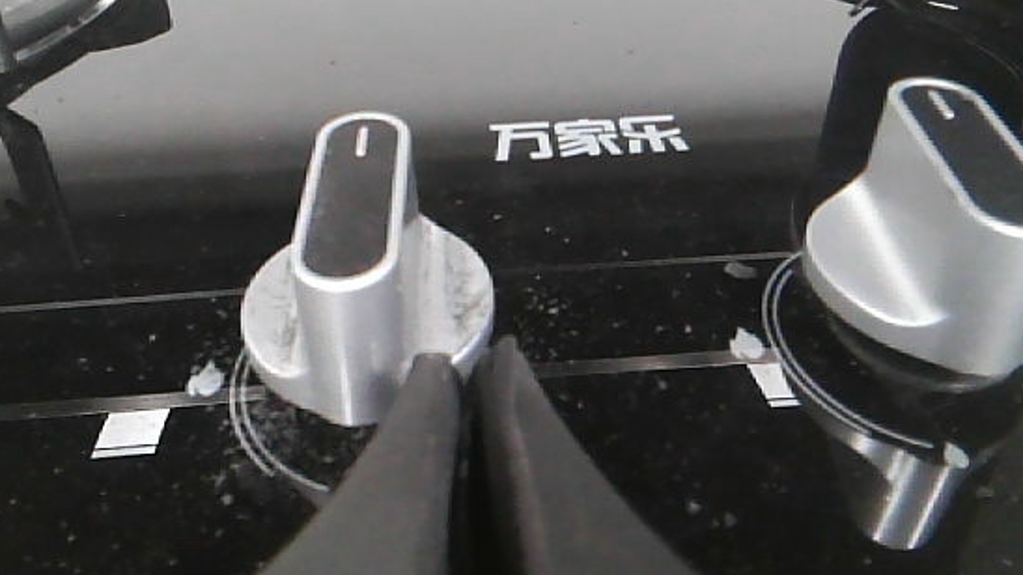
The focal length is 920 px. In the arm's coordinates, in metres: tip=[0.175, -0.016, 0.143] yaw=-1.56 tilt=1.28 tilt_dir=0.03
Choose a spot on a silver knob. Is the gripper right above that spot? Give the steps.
Silver knob: at (361, 279)
Where the gripper would land: (474, 567)
Gap right in the image ≈ -0.015 m
Gap up in the image ≈ 0.018 m
Image right, in the arm's axes = (cos(yaw), sin(yaw)) = (cos(-1.56), sin(-1.56)) = (0.011, -1.000)
Image up, in the arm's axes = (-sin(yaw), cos(yaw)) = (1.000, 0.011)
Move = gap right × image right + gap up × image up = -0.015 × (0.011, -1.000) + 0.018 × (1.000, 0.011) = (0.018, 0.015) m
Goal = tip + move = (0.175, -0.016) + (0.018, 0.015) = (0.193, -0.001) m
Length of the move = √(0.018² + 0.015²) = 0.023 m
Lined up (within 0.02 m)? 0.023 ≥ 0.02, so no
